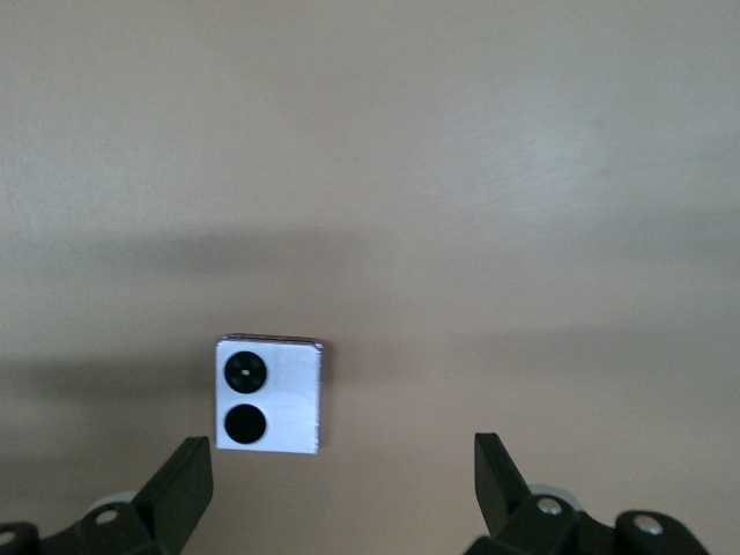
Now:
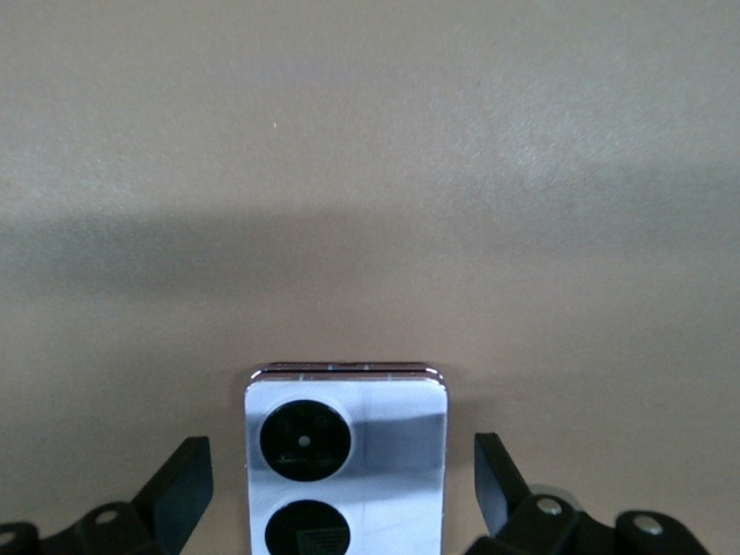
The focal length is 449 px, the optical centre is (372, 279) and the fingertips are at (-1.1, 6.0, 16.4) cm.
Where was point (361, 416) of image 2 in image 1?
[274, 362]
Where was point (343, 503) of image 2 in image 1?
[264, 407]
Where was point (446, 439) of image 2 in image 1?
[319, 377]
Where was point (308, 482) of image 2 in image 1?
[246, 394]
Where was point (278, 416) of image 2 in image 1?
[232, 359]
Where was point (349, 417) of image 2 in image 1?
[268, 361]
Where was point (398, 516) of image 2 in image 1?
[292, 416]
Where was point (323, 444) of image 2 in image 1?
[255, 374]
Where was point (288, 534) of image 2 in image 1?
[235, 422]
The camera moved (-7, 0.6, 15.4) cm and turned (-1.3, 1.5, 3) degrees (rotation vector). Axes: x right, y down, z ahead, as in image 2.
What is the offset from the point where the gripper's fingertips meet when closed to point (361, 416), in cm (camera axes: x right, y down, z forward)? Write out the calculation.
In image 1: (274, 362)
Lens distortion: small
Corrected for the turn = (274, 362) rotated by (1.3, -1.5, -3) degrees = (266, 357)
Disparity in x = 266 - 361 = -95 px
Pixels from centre = 266 - 372 = -106 px
Depth = (focal length * move right - pixels from centre * move ahead) / disparity = (449 * (-7) - (-106) * 15.4) / (-95) = (-3143 - (-1632.4)) / (-95) = -1510.6 / (-95) = 15.9 cm
Right of the camera = (x - centre x) * depth / focal length = (361 - 372) * 15.9 / 449 = -0.4 cm
Down from the camera = (y - centre y) * depth / focal length = (416 - 279) * 15.9 / 449 = 4.9 cm
From the fingertips = (right, down, depth) - fingertips = (-0.4, 4.9, 15.9) - (-1.1, 6.0, 16.4) = (0.7, -1.1, -0.5) cm
If I closed now, would that point be between the fingertips? maybe
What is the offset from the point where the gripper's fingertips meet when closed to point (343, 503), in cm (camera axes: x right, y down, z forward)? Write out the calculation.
In image 1: (264, 407)
Lens distortion: small
Corrected for the turn = (264, 407) rotated by (1.3, -1.5, -3) degrees = (259, 403)
Disparity in y = 403 - 503 = -100 px
Pixels from centre = 403 - 279 = 124 px
Depth = (focal length * move down - pixels from centre * move ahead) / disparity = (449 * 0.6 - 124 * 15.4) / (-100) = (269.4 - 1909.6) / (-100) = -1640.2 / (-100) = 16.4 cm
Right of the camera = (x - centre x) * depth / focal length = (343 - 372) * 16.4 / 449 = -1.1 cm
Down from the camera = (y - centre y) * depth / focal length = (503 - 279) * 16.4 / 449 = 8.2 cm
From the fingertips = (right, down, depth) - fingertips = (-1.1, 8.2, 16.4) - (-1.1, 6.0, 16.4) = (0.0, 2.2, 0.0) cm
If I closed now, would that point be between the fingertips? no
